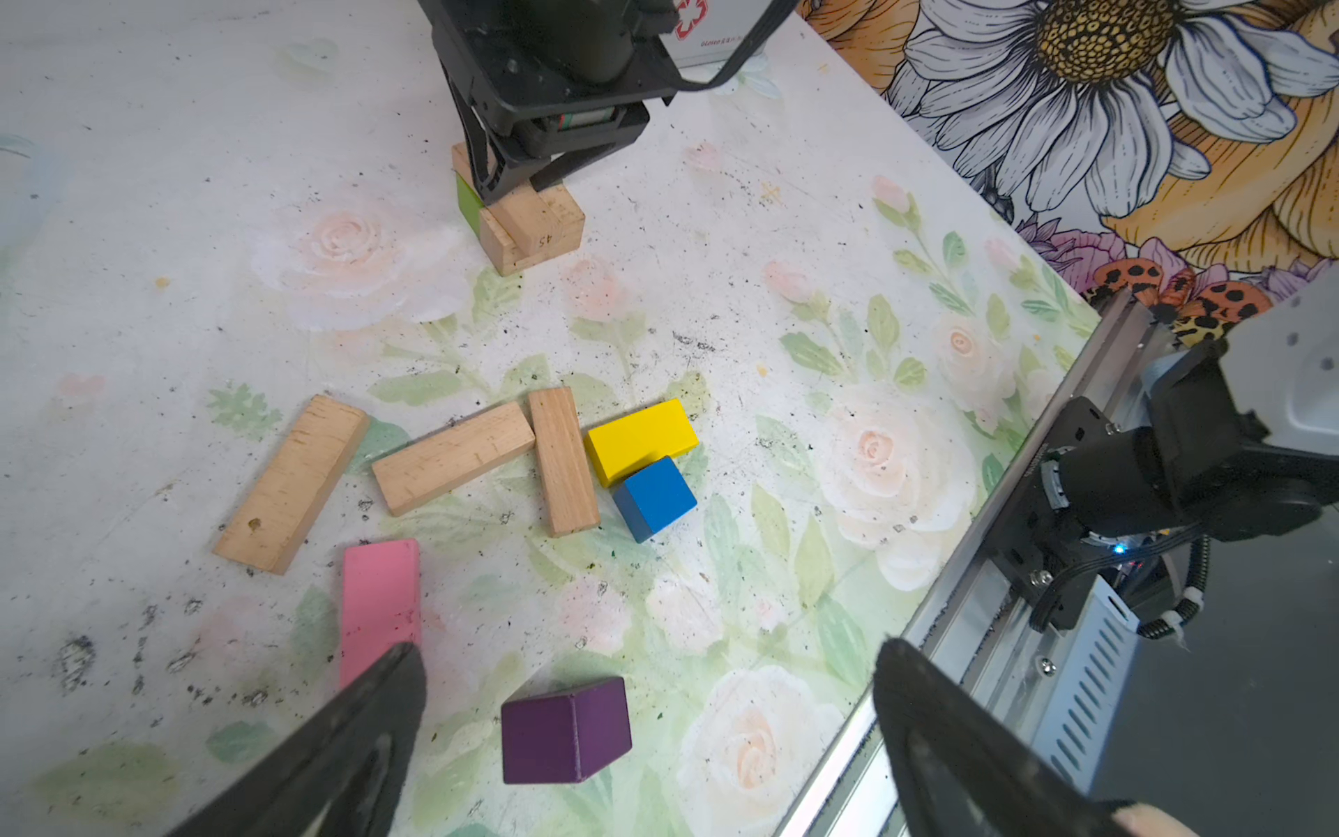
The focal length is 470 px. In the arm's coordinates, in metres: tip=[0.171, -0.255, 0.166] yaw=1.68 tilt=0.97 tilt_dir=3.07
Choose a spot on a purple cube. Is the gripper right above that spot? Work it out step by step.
Purple cube: at (565, 731)
Going straight down, the gripper lands at: (563, 671)
Error right in the picture ≈ 0.000 m
Error up in the picture ≈ -0.020 m
Picture right, in the arm's axes = (cos(yaw), sin(yaw)) = (cos(1.68), sin(1.68)) = (-0.109, 0.994)
Picture up, in the arm's axes = (-sin(yaw), cos(yaw)) = (-0.994, -0.109)
Move = error right * picture right + error up * picture up = 0.000 * (-0.109, 0.994) + (-0.020) * (-0.994, -0.109) = (0.020, 0.002) m
New position = tip + move = (0.171, -0.255) + (0.020, 0.002) = (0.191, -0.253) m
Distance to move = sqrt(0.020^2 + 0.002^2) = 0.02010 m
Lined up (within 0.02 m)? 0.02010 >= 0.02, so no
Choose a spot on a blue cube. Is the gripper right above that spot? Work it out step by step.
Blue cube: at (654, 496)
Going straight down, the gripper lands at: (563, 671)
Error right in the picture ≈ 0.037 m
Error up in the picture ≈ 0.074 m
Picture right, in the arm's axes = (cos(yaw), sin(yaw)) = (cos(1.68), sin(1.68)) = (-0.109, 0.994)
Picture up, in the arm's axes = (-sin(yaw), cos(yaw)) = (-0.994, -0.109)
Move = error right * picture right + error up * picture up = 0.037 * (-0.109, 0.994) + 0.074 * (-0.994, -0.109) = (-0.078, 0.029) m
New position = tip + move = (0.171, -0.255) + (-0.078, 0.029) = (0.093, -0.226) m
Distance to move = sqrt((-0.078)^2 + 0.029^2) = 0.083 m
Lined up (within 0.02 m)? 0.083 >= 0.02, so no
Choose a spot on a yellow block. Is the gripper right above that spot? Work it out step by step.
Yellow block: at (642, 438)
Going straight down, the gripper lands at: (563, 671)
Error right in the picture ≈ 0.034 m
Error up in the picture ≈ 0.111 m
Picture right, in the arm's axes = (cos(yaw), sin(yaw)) = (cos(1.68), sin(1.68)) = (-0.109, 0.994)
Picture up, in the arm's axes = (-sin(yaw), cos(yaw)) = (-0.994, -0.109)
Move = error right * picture right + error up * picture up = 0.034 * (-0.109, 0.994) + 0.111 * (-0.994, -0.109) = (-0.114, 0.022) m
New position = tip + move = (0.171, -0.255) + (-0.114, 0.022) = (0.057, -0.233) m
Distance to move = sqrt((-0.114)^2 + 0.022^2) = 0.116 m
Lined up (within 0.02 m)? 0.116 >= 0.02, so no
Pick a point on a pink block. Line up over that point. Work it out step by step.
Pink block: at (381, 602)
Going straight down, the gripper lands at: (563, 671)
Error right in the picture ≈ -0.083 m
Error up in the picture ≈ 0.025 m
Picture right, in the arm's axes = (cos(yaw), sin(yaw)) = (cos(1.68), sin(1.68)) = (-0.109, 0.994)
Picture up, in the arm's axes = (-sin(yaw), cos(yaw)) = (-0.994, -0.109)
Move = error right * picture right + error up * picture up = -0.083 * (-0.109, 0.994) + 0.025 * (-0.994, -0.109) = (-0.016, -0.085) m
New position = tip + move = (0.171, -0.255) + (-0.016, -0.085) = (0.155, -0.340) m
Distance to move = sqrt((-0.016)^2 + (-0.085)^2) = 0.086 m
Already lined up (within 0.02 m)? 0.086 >= 0.02, so no
